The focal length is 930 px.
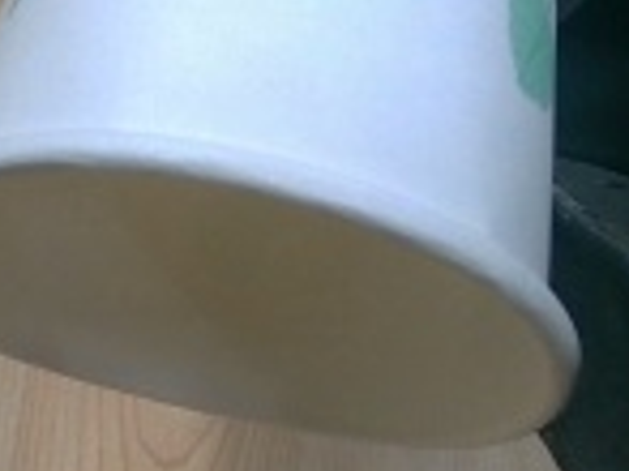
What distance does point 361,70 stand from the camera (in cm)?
6.3

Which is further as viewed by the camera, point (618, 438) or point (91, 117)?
point (618, 438)

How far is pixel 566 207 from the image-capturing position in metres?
0.087

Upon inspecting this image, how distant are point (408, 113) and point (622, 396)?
3.4 centimetres

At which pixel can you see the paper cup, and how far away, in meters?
(271, 40), 0.062 meters

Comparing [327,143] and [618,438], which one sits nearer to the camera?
[327,143]

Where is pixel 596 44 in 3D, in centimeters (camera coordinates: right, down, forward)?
(12.9, -8.9, 46.0)

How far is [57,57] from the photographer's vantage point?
6.2 cm

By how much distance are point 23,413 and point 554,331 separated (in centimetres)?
16.6

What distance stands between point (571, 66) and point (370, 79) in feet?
1.302

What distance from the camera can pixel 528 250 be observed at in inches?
2.77

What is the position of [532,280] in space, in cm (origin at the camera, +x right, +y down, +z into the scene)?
(1.5, 0.3, 7.0)

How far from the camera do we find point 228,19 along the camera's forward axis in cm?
6.2

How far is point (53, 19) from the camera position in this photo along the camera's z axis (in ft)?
0.213

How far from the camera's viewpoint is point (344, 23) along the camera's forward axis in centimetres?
6.4

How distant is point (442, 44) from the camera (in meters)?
0.068

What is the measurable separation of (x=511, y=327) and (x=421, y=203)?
0.015 metres
